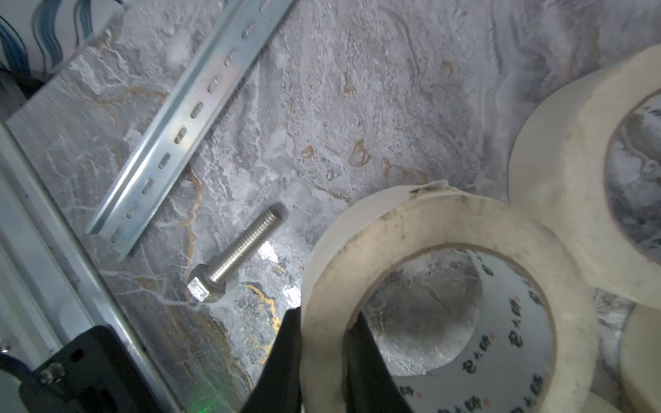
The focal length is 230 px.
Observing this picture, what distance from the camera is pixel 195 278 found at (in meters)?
0.135

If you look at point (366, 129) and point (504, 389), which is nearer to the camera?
point (504, 389)

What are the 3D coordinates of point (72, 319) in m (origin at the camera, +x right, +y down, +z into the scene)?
(-0.176, 0.083, 0.162)

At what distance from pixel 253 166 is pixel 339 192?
0.059 meters

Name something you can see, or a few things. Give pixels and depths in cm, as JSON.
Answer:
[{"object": "slotted metal rail", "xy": [186, 118], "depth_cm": 15.2}, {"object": "sixth roll", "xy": [411, 228], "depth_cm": 7.1}, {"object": "steel bolt", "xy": [231, 254], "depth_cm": 14.1}]

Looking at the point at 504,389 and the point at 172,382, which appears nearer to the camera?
the point at 504,389

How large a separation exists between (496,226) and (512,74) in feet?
0.393

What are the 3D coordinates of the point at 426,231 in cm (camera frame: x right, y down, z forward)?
(3.1, 1.1, 7.2)

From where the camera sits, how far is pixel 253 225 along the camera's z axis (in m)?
0.142

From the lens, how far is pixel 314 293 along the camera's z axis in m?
0.072

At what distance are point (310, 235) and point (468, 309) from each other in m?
0.108

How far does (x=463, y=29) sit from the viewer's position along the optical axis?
143mm

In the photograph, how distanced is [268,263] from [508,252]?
0.127 metres

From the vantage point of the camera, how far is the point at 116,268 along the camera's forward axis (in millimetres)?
161

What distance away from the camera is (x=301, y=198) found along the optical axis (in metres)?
0.151

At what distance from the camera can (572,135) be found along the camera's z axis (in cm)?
10.6

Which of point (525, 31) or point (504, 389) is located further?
point (525, 31)

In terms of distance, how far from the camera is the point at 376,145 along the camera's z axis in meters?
0.147
